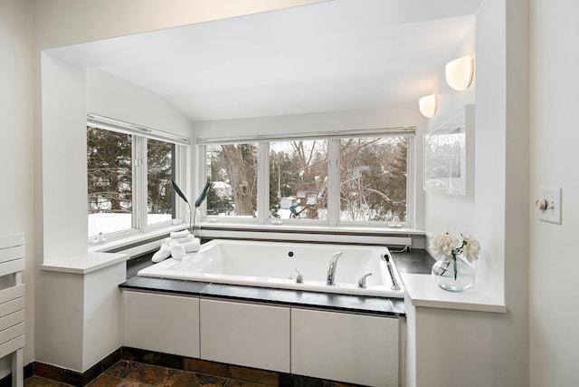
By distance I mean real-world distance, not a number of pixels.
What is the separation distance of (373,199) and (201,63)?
6.85 ft

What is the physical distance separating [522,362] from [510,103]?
39.5 inches

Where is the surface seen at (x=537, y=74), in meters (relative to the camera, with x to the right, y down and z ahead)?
(0.89, -0.42, 0.97)

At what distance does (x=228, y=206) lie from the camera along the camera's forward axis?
3.38 metres

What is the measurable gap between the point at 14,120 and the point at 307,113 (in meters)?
2.30

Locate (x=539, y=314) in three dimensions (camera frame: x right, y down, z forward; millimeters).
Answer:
(901, 437, 981)

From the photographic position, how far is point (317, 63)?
2.18 m

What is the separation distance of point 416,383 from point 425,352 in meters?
0.14

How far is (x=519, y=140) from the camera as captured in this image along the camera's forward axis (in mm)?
1032

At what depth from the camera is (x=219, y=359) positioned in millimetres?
1648

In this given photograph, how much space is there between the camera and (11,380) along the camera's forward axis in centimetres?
153

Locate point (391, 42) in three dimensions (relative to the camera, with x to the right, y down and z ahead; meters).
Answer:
(0.70, -1.04, 1.88)

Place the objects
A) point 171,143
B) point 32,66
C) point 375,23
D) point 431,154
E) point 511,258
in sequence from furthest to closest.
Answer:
point 171,143
point 431,154
point 32,66
point 375,23
point 511,258

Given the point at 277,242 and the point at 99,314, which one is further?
the point at 277,242

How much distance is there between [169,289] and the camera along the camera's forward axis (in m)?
1.75

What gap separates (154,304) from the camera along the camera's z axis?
1757 mm

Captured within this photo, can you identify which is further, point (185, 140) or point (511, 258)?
point (185, 140)

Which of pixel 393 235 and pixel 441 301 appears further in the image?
pixel 393 235

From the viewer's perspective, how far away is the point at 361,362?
1.48 m

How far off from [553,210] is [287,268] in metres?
2.13

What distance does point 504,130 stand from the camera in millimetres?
1052

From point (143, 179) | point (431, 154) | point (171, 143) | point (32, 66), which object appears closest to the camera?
point (32, 66)

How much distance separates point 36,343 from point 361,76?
2975 mm
